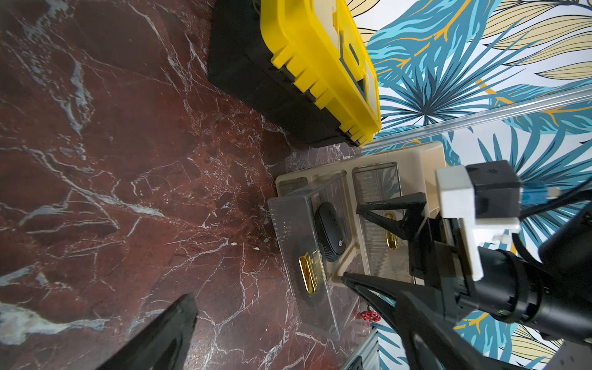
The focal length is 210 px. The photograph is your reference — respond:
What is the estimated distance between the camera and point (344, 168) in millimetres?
327

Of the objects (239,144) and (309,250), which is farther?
(239,144)

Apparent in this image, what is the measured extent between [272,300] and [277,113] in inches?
12.82

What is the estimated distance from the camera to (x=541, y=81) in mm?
619

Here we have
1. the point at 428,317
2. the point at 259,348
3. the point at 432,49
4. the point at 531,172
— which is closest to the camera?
the point at 428,317

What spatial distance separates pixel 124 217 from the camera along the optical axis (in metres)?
0.215

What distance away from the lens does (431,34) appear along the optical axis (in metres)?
0.479

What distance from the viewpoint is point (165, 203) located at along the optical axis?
0.817 ft

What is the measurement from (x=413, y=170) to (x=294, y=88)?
0.618ft

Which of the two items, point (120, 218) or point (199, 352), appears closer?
point (120, 218)

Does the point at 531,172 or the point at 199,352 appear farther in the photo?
the point at 531,172

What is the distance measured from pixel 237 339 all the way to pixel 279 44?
1.233ft

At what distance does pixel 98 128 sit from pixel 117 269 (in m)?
0.133

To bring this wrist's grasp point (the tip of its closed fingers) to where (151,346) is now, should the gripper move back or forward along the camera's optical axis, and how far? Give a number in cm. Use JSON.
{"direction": "back", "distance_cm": 2.9}

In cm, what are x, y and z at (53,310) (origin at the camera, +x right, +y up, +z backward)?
(-19.9, -9.7, -17.0)

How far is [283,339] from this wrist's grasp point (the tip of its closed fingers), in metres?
0.370

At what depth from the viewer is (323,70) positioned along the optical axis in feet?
0.919

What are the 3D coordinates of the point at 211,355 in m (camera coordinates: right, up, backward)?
(-0.111, -0.211, -0.273)

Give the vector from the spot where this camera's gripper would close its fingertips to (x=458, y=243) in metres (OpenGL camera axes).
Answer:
(0.155, -0.003, -0.103)

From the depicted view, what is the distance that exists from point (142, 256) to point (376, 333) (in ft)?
2.997

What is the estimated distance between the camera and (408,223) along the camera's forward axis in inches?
10.16

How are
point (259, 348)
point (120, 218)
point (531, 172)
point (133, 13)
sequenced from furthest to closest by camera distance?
point (531, 172), point (259, 348), point (133, 13), point (120, 218)

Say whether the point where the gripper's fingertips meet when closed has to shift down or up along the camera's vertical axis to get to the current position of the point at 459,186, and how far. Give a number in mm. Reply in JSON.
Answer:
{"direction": "up", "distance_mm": 49}

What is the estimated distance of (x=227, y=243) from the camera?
0.314 metres

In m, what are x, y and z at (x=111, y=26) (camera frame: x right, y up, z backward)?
(-0.201, 0.161, -0.225)

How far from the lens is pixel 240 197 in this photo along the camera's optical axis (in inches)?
13.54

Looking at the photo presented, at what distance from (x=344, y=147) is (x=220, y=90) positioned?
0.544 metres
